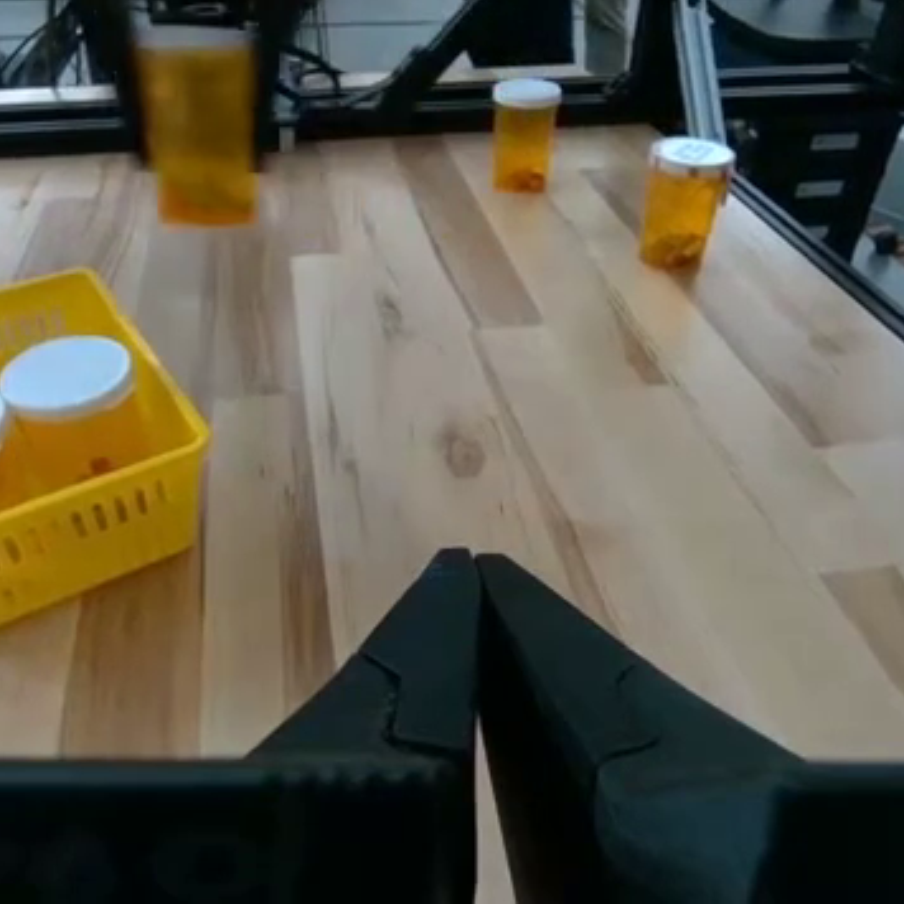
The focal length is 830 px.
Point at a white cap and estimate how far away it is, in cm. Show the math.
Location: (72, 379)
Edge pixels: (0, 390), (130, 368)
Size in pixels = sqrt((130 - 0)^2 + (390 - 368)^2) = 132 px
Physical size: about 4.4 cm
Depth = focal length * physical size / size in pixels = 830 * 4.4 / 132 = 27.7 cm
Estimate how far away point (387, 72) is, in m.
0.678
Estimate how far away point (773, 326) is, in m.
0.443
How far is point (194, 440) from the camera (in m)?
0.280
